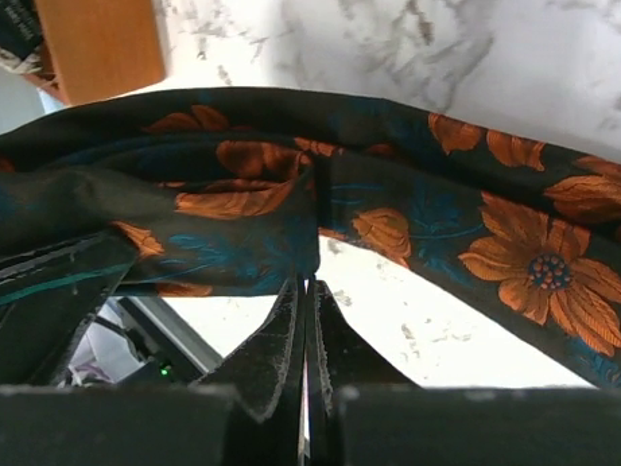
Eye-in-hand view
Query: How far is it from the spot at pixel x=441, y=204 over to the spot at pixel x=3, y=37?
A. 13.9 inches
B. 7.1 inches
Result: B
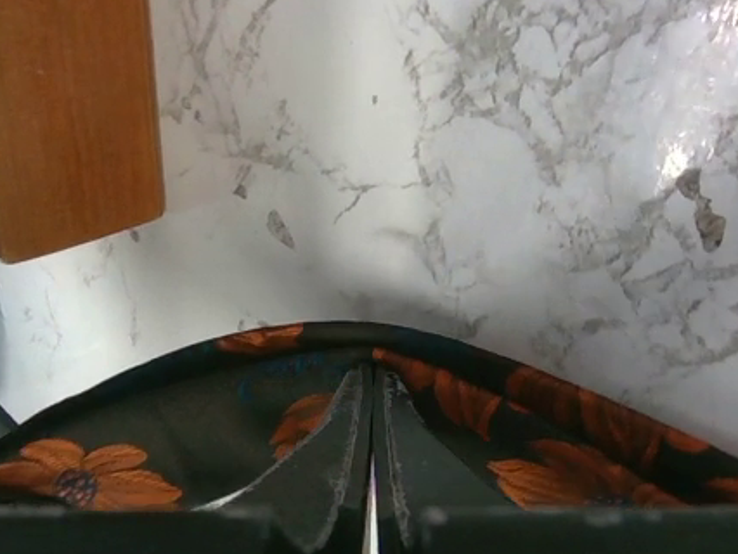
Query: How far is it from the spot at pixel x=510, y=45 over to the spot at pixel x=423, y=73?
A. 0.3 inches
B. 0.8 inches
C. 3.6 inches
D. 1.6 inches
Result: B
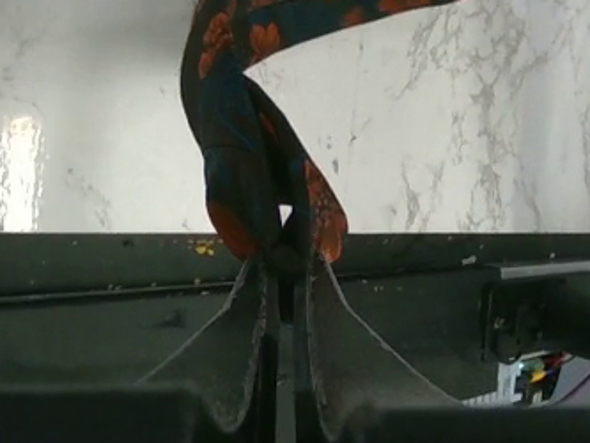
Query: How far is it from the spot at pixel x=55, y=194 over to the spot at pixel x=46, y=289?
A. 2.0 inches
B. 11.4 inches
C. 3.6 inches
D. 6.4 inches
Result: A
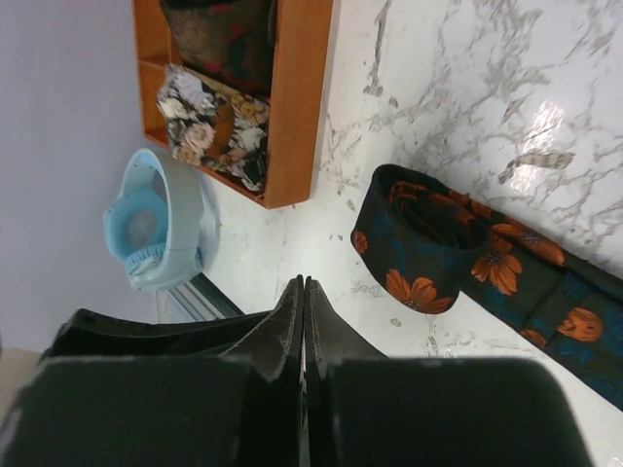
Query: How far is it from the spot at pixel x=195, y=33 over to the spot at pixel x=214, y=258?
A. 7.1 inches
B. 12.7 inches
C. 4.0 inches
Result: B
